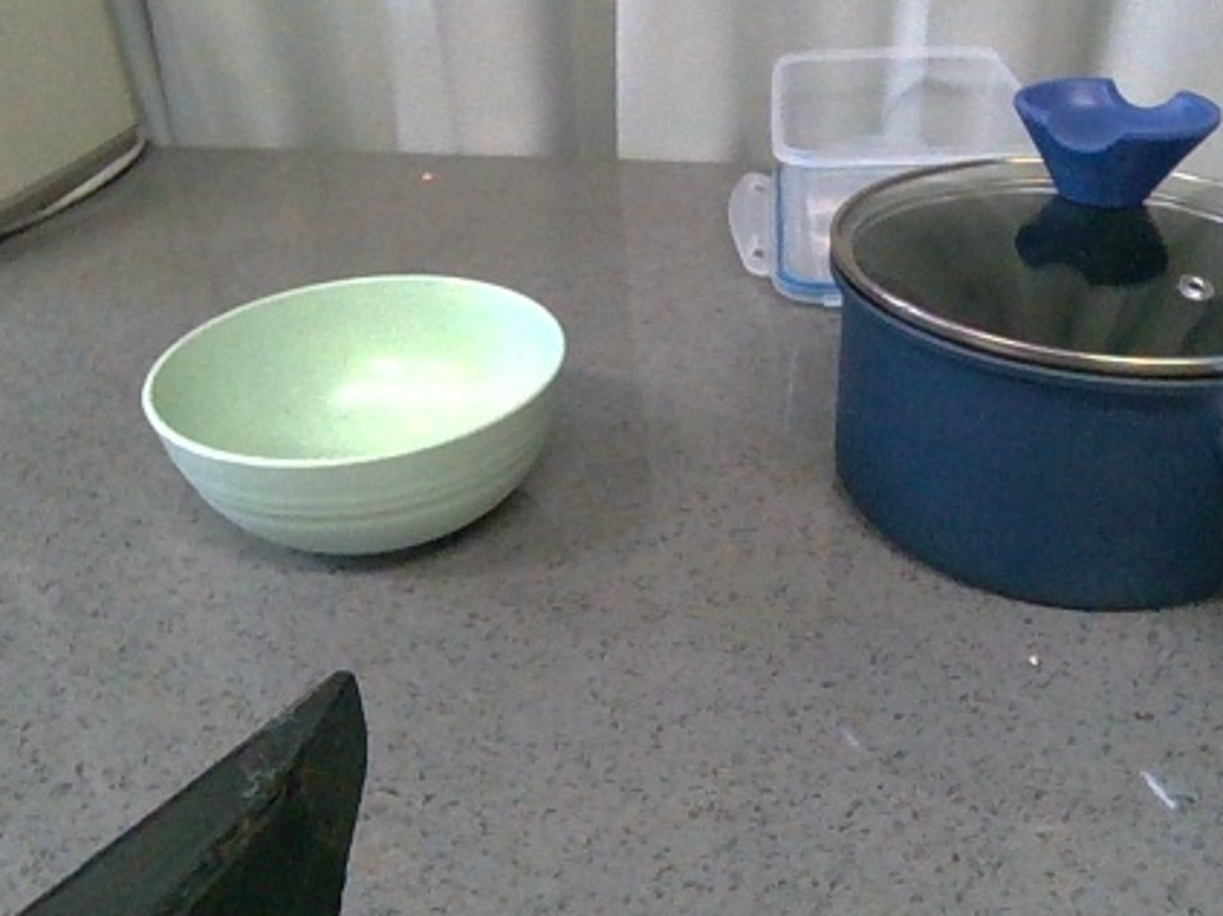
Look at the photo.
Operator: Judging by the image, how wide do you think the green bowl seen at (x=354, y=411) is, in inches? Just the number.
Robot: 4.8
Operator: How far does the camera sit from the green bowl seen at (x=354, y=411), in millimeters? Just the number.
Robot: 430
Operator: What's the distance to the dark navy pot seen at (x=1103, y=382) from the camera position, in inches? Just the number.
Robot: 12.1
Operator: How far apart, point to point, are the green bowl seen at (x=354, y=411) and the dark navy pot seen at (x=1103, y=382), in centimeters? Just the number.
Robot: 26.9
